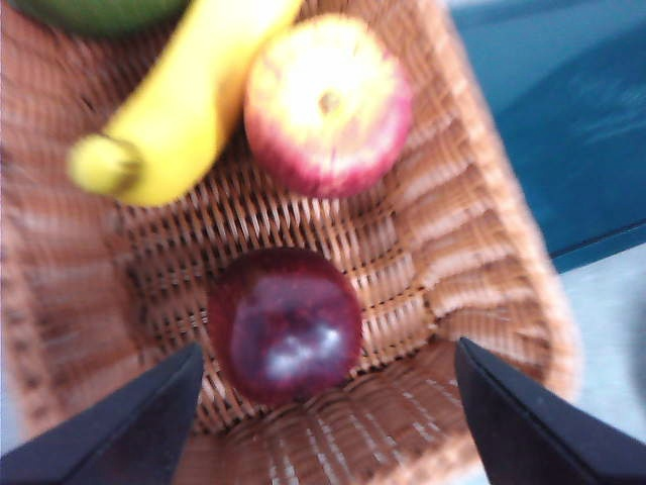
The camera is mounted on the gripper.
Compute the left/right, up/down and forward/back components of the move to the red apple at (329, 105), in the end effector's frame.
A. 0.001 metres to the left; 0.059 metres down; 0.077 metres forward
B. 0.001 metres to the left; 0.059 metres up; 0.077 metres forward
B.
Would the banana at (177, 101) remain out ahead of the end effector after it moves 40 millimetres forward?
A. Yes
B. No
A.
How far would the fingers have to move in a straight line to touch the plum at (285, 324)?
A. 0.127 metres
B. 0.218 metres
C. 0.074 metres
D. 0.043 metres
D.
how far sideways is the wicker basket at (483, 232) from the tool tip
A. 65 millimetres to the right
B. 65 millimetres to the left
A.
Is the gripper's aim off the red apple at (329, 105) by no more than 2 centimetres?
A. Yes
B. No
B.
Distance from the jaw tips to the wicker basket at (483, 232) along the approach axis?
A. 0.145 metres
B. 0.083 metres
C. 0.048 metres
B.
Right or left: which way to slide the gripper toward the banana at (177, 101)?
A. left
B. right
A.
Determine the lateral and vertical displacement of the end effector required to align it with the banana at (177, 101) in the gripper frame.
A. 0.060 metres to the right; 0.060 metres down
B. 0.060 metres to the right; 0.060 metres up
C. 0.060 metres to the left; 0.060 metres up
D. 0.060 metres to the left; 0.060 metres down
C.
